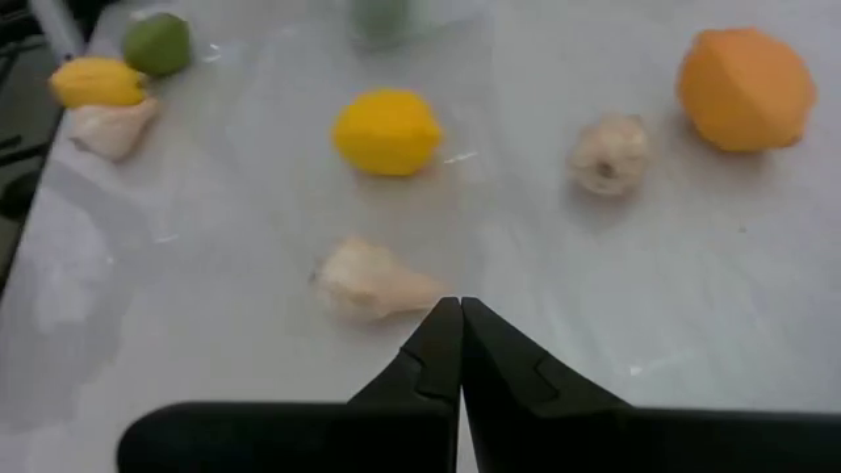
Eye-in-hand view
1. Shifting the garlic bulb at <109, 126> which way, left or right in the camera view, would widen the horizontal gap between it and the lemon at <386, 130>? Answer in JSON.
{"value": "left"}
2. If this image had been mistakenly mirrored left-to-right, on which side of the lemon at <386, 130> would the garlic bulb at <109, 126> appear, right or left? Answer in JSON.
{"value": "right"}
